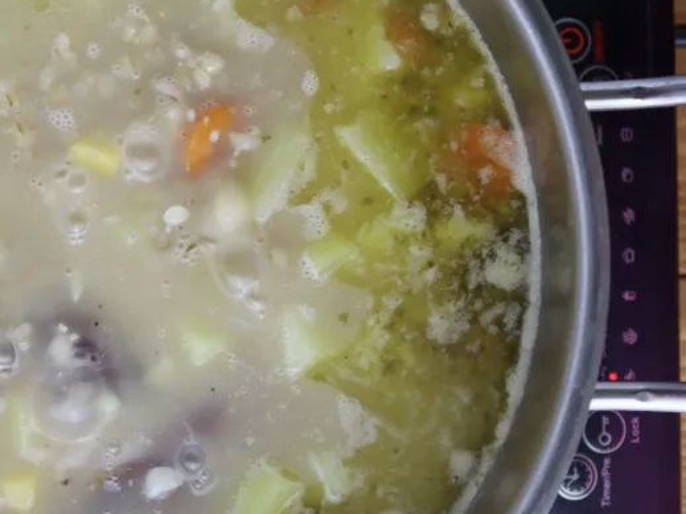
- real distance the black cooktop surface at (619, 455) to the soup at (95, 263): 189 mm
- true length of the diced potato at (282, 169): 36 mm
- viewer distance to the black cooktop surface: 561 mm
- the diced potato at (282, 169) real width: 19 mm
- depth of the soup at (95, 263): 545 mm
